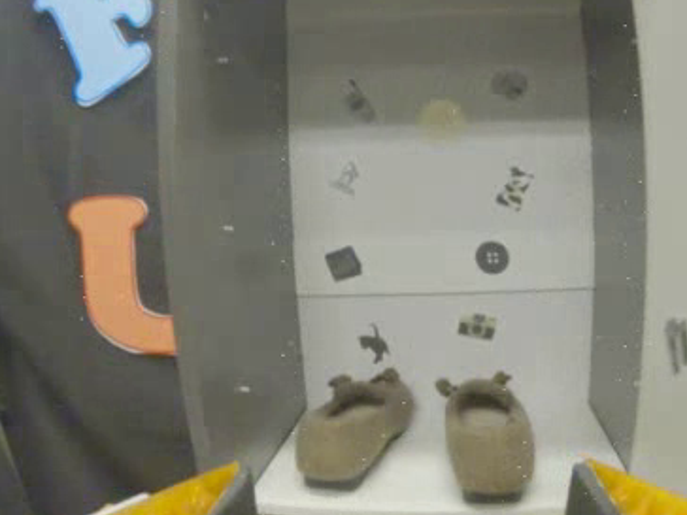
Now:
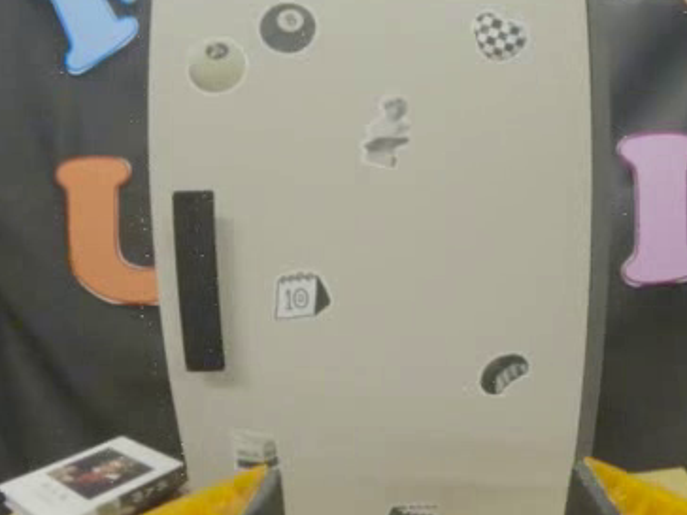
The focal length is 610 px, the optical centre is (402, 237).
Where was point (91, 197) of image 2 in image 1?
[107, 239]
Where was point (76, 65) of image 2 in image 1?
[86, 96]
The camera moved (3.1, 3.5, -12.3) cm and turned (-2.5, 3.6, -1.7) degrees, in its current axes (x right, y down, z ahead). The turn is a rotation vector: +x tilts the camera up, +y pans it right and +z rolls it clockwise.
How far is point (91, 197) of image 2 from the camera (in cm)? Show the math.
In image 1: (107, 239)
Lens distortion: too large to triangulate
Depth ≈ 103.5 cm
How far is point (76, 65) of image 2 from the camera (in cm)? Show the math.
In image 1: (86, 96)
Lens distortion: too large to triangulate
Depth ≈ 102.9 cm
